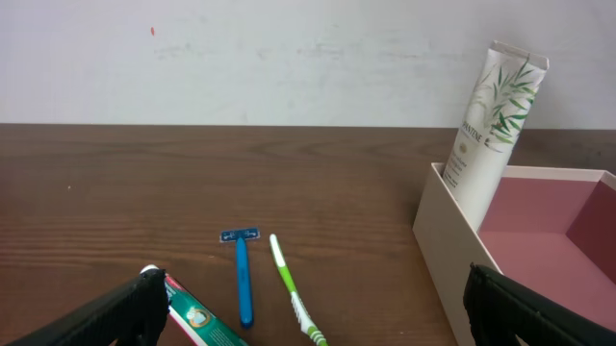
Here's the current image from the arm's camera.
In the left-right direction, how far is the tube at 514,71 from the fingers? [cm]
15.1 to the right
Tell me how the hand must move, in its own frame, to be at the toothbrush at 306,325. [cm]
0.3 to the left; 14.8 down; 10.1 forward
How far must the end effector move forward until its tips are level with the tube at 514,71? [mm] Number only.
168
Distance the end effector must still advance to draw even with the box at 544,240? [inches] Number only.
8.7
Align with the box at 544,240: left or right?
right
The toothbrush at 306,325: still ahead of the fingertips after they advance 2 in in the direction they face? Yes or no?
Yes.
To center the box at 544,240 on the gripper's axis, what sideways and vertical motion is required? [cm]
27.5 to the right; 15.9 down
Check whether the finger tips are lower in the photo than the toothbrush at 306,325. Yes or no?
No.
